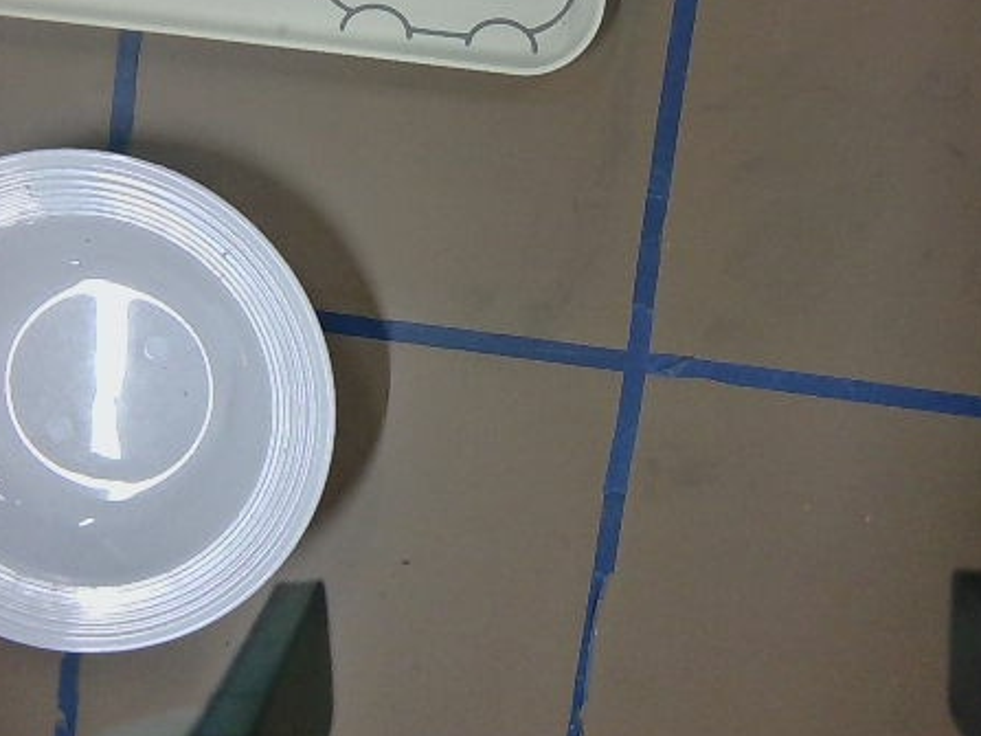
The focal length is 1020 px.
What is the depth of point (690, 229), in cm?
46.2
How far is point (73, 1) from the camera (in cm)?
44.8
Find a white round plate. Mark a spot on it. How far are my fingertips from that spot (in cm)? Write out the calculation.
Where the fingertips would meet: pixel (633, 601), depth ~ 16.0 cm
White round plate: pixel (93, 383), depth ~ 46.1 cm
Ahead = object depth - fingertip depth = 46.1 - 16.0 = 30.1 cm
Right of the fingertips ~ -22.2 cm
Down from the fingertips ~ 1.0 cm
Total distance = sqrt(ahead**2 + right**2 + down**2) = sqrt(30.1**2 + (-22.2)**2 + 1.0**2) = 37.4 cm
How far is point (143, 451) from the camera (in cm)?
46.5
